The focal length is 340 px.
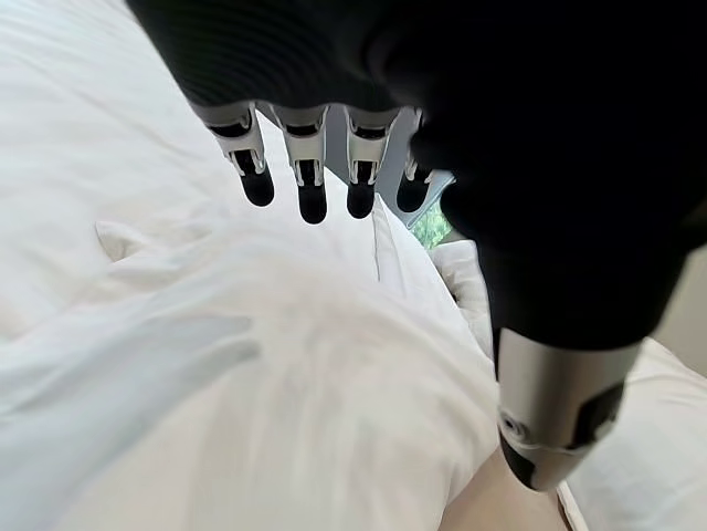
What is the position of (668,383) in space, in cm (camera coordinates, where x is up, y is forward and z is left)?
(-15.3, 53.1, -47.4)

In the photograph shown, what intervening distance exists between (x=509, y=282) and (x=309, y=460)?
155 mm

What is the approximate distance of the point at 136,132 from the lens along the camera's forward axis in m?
0.36

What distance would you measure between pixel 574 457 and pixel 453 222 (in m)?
0.07

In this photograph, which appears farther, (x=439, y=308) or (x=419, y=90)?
(x=439, y=308)

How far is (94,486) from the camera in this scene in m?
0.13

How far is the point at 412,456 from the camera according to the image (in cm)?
21.5

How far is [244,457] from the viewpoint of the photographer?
17.0 cm

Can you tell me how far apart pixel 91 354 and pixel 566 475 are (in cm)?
19.1

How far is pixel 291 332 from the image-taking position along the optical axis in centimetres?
23.6

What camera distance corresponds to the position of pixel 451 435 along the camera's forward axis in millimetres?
249

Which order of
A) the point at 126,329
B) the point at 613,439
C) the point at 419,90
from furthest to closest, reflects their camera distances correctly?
1. the point at 613,439
2. the point at 126,329
3. the point at 419,90

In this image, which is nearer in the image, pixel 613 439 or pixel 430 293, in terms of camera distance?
pixel 613 439

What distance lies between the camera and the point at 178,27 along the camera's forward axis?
0.07 meters

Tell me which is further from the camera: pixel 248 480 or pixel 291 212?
pixel 291 212

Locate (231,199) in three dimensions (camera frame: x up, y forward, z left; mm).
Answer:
(95, 393, 145)

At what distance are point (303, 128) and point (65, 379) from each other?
0.468 feet

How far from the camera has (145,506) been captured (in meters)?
0.13

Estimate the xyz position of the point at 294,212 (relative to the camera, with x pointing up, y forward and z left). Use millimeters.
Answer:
(105, 511, 97)

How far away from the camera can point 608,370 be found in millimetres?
72

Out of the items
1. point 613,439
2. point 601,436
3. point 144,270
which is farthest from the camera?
point 613,439

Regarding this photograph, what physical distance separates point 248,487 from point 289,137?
159 millimetres

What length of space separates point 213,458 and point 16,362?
0.290 feet
